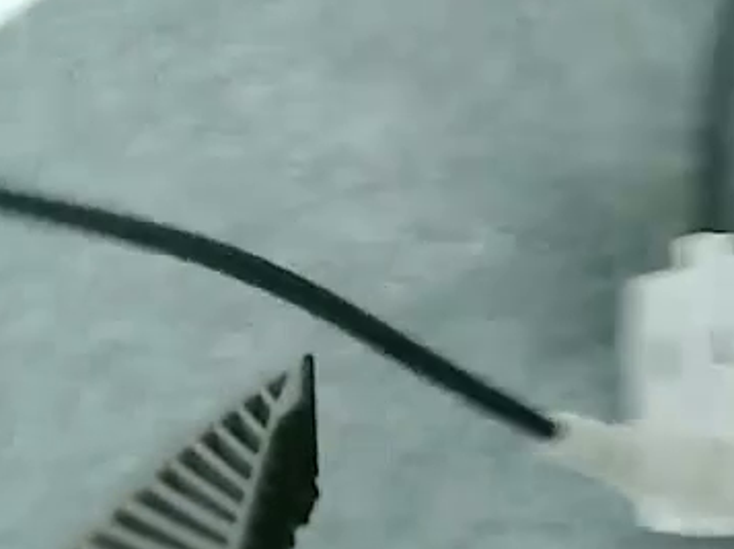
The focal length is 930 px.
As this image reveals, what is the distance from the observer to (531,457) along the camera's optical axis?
0.597 ft

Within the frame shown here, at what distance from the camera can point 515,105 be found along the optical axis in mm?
209

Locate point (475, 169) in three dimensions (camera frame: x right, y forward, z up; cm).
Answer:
(2.5, 21.0, 2.4)

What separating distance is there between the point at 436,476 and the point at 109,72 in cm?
16.7

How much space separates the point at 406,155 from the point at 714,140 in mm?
72

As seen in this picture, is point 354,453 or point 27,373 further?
point 27,373

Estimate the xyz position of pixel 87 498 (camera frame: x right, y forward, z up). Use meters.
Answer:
(-0.076, 0.261, -0.061)

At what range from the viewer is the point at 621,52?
7.92 inches

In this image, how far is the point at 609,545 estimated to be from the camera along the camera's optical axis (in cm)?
17.3

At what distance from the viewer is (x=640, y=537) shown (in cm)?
17.1

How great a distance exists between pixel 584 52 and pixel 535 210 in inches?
1.51

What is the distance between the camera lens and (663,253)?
18.9cm

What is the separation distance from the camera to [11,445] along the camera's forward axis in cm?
27.7

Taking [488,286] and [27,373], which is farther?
[27,373]

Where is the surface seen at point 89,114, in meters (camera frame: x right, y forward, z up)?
(-0.085, 0.286, 0.049)

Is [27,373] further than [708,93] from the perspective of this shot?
Yes

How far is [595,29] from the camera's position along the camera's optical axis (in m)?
0.206

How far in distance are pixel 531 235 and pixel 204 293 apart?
0.324ft

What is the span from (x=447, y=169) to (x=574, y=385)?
0.195 feet

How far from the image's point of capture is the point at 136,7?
0.286 meters

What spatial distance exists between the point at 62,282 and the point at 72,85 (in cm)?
6.3
